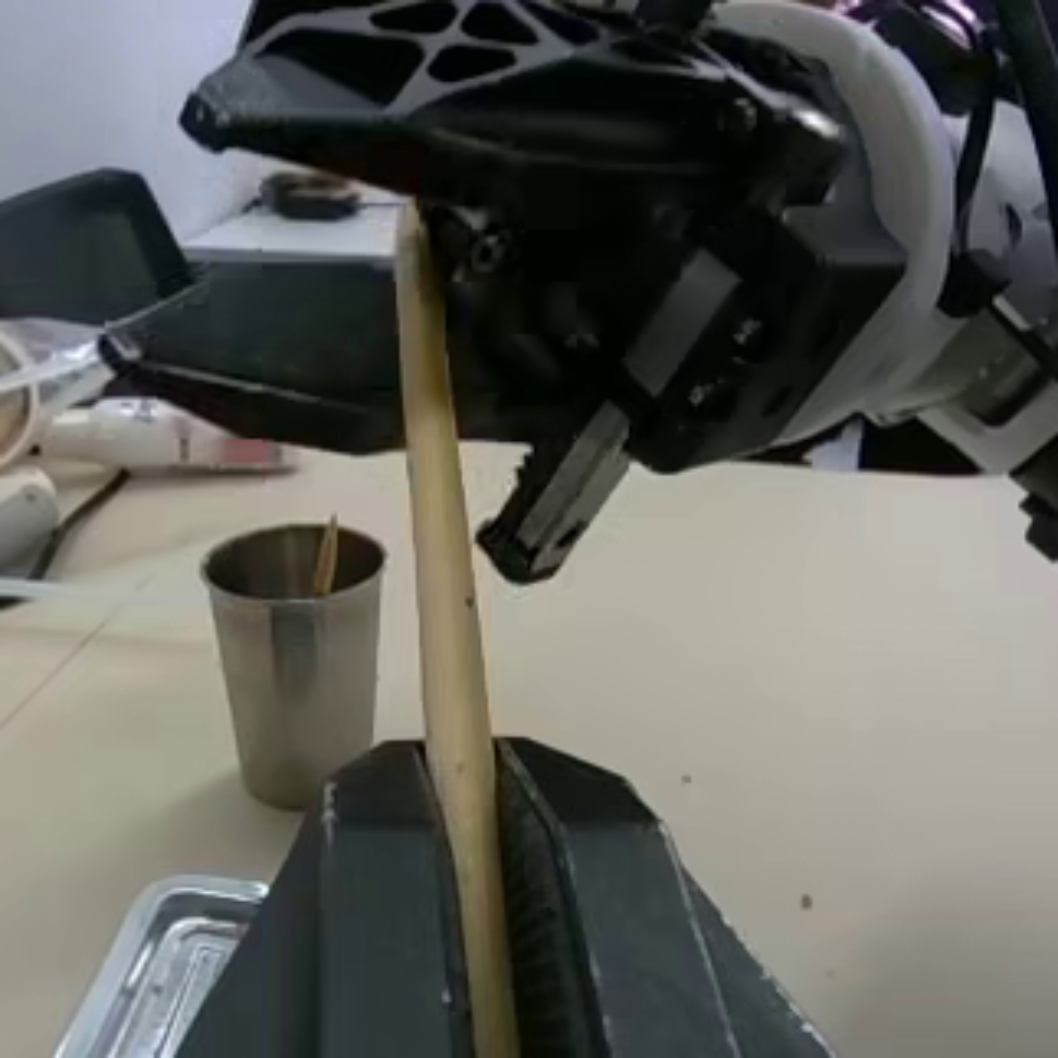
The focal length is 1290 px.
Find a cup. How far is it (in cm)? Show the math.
Position in the image: (296, 650)
Edges: (294, 525), (294, 807)
Apparent size = 807 − 525 = 282 px
Physical size ≈ 9.7 cm
Depth = focal length × physical size ÷ apparent size = 1290 × 9.7 ÷ 282 = 44.4 cm
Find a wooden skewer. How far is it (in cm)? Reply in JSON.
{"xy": [450, 637], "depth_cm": 10.0}
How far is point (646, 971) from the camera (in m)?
0.067
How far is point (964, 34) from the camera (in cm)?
19.7
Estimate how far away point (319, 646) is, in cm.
41.2
